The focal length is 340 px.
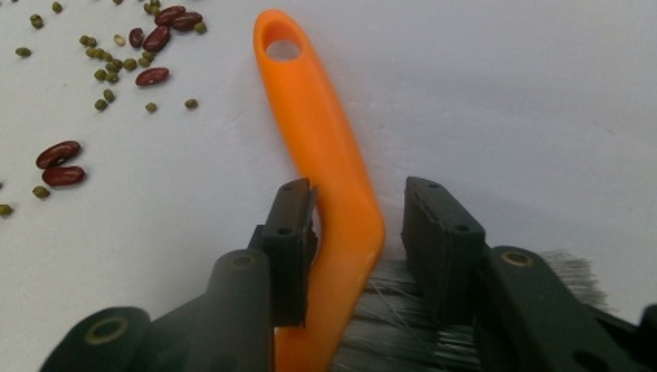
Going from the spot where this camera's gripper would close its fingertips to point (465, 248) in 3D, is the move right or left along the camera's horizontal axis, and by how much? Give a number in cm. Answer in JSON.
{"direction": "right", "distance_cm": 1.9}

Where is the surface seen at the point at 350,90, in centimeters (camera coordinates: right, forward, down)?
(1.0, 14.1, -4.0)

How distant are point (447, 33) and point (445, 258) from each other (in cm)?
12.0

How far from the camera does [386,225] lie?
0.11 m

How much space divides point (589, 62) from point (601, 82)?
0.035ft

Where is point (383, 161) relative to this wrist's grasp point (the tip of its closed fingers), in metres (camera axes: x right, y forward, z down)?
(0.012, 0.013, -0.017)

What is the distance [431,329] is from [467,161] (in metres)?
0.07

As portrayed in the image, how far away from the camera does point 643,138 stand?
0.12 metres

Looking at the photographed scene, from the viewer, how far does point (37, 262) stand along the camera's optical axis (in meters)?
0.12

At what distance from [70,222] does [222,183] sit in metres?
0.06

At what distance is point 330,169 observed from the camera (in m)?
0.10

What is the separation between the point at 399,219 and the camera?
0.11m

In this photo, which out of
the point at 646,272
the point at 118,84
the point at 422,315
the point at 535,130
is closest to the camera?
the point at 422,315

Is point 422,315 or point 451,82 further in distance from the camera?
point 451,82

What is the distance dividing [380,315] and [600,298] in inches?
2.80

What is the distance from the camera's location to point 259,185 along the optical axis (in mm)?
125

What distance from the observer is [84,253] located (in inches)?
4.71

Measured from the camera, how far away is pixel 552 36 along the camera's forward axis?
0.14m

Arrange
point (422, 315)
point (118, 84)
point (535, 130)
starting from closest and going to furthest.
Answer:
point (422, 315), point (535, 130), point (118, 84)

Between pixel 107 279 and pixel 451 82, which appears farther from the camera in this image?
pixel 451 82

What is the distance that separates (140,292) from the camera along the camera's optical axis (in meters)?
0.11

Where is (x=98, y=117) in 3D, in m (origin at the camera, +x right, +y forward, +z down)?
(-0.099, 0.145, -0.030)

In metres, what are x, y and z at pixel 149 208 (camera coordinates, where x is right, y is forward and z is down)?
(-0.066, 0.125, 0.008)

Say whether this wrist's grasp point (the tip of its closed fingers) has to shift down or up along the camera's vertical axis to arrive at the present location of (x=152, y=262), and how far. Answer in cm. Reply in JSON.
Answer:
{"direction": "down", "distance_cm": 1.8}

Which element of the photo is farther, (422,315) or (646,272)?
(646,272)

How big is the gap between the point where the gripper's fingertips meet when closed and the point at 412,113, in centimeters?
5.0

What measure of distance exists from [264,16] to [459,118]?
8.9 cm
